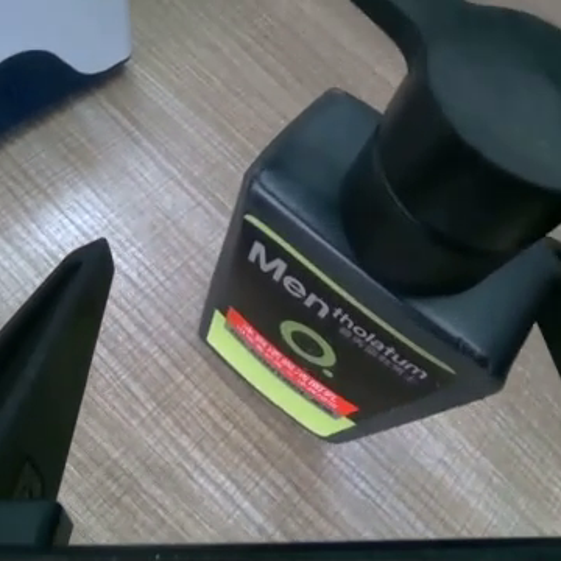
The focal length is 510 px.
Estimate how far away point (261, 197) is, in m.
0.099
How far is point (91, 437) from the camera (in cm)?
16.6
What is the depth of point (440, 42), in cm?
6.8
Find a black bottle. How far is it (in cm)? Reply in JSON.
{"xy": [318, 335], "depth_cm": 12.1}
